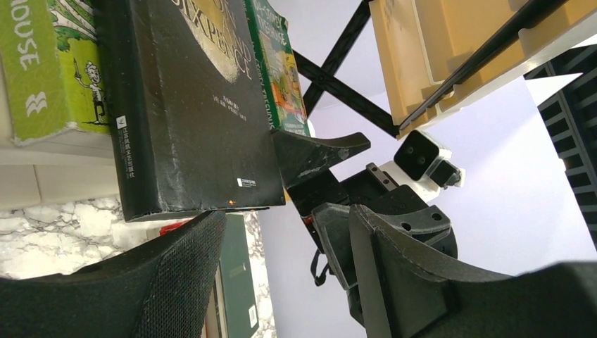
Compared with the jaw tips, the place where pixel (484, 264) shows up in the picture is lower.
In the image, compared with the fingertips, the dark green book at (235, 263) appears lower.
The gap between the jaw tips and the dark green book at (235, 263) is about 41 cm.
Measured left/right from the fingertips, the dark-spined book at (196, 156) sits 4 cm to the left.
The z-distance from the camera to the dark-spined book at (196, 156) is 13 cm.
